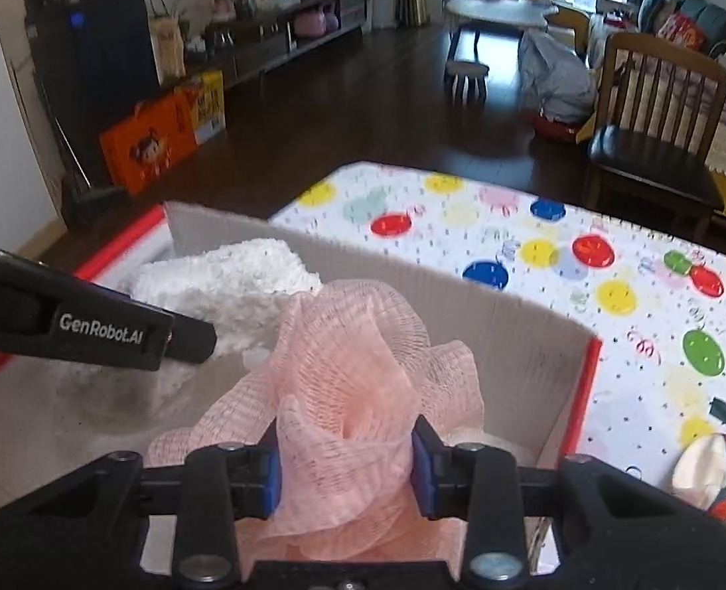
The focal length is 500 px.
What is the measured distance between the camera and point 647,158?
1272 millimetres

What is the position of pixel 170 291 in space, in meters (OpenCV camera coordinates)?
(-0.081, -0.002, 0.199)

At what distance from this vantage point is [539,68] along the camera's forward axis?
6.764ft

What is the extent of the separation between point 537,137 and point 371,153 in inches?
34.00

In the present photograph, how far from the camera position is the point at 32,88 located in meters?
1.66

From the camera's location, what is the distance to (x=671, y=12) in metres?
2.60

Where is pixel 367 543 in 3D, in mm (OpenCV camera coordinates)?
(1, 66, 120)

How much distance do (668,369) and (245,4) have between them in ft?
10.23

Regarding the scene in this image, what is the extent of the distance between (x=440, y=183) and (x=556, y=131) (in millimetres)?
1955

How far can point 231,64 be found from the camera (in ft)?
8.08

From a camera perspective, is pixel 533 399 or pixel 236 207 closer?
pixel 533 399

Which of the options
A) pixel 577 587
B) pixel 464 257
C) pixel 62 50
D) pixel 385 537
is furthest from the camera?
pixel 62 50

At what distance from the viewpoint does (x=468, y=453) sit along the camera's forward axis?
4.10 inches

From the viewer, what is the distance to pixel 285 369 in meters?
0.14

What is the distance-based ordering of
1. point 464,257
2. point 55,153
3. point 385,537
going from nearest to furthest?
point 385,537 → point 464,257 → point 55,153

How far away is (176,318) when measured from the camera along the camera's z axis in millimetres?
147

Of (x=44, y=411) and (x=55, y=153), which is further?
(x=55, y=153)

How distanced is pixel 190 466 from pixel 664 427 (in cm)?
31.9

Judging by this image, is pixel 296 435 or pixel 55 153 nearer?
pixel 296 435

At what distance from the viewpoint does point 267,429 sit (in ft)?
0.42

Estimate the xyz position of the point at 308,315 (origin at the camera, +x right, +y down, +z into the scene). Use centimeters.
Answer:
(-1.7, 0.6, 15.2)

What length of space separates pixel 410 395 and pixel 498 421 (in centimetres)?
16.6

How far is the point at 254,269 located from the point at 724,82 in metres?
1.65
